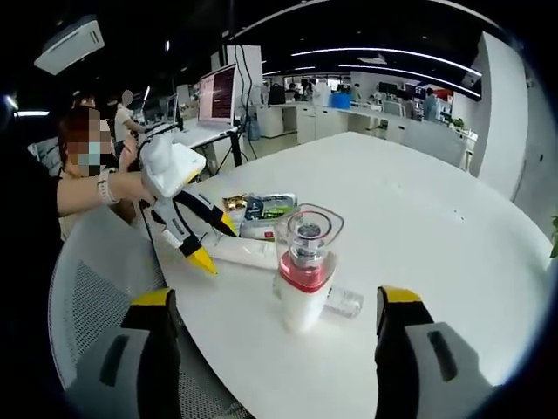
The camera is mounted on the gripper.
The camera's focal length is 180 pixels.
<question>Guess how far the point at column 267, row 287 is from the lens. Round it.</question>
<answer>About 25 centimeters.</answer>
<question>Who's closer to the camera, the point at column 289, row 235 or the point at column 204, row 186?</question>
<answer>The point at column 289, row 235.</answer>
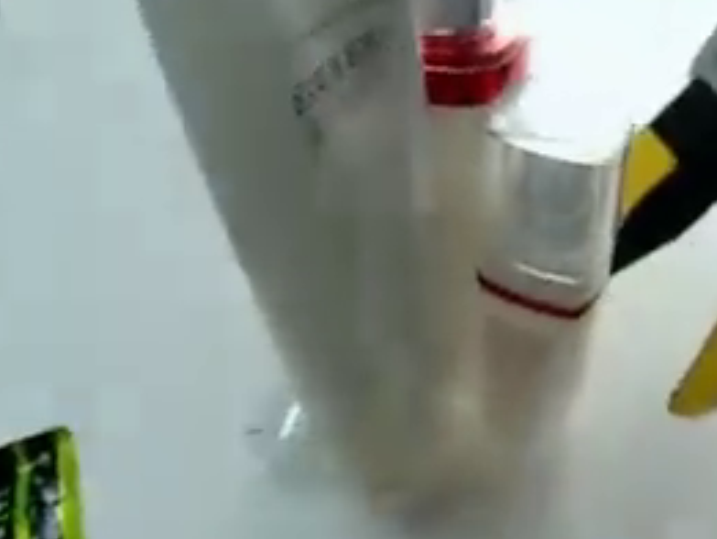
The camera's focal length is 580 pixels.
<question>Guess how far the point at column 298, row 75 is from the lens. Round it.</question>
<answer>About 7 centimeters.</answer>
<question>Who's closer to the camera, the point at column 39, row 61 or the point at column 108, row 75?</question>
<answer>The point at column 108, row 75.</answer>
